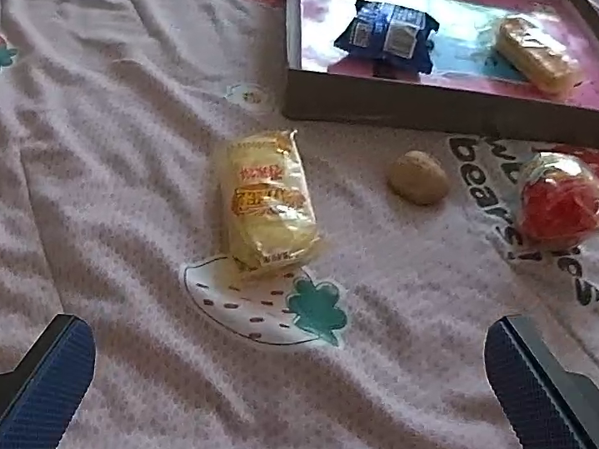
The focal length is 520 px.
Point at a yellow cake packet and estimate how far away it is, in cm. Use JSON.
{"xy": [266, 202], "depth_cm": 24.9}
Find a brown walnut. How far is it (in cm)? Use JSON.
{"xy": [417, 177], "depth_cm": 29.1}
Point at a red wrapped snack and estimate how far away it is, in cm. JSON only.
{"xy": [561, 200], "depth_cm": 24.8}
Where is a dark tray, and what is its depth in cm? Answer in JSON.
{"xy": [457, 112], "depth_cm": 33.3}
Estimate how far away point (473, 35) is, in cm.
42.0
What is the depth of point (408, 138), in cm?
33.6
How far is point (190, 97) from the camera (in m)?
0.329
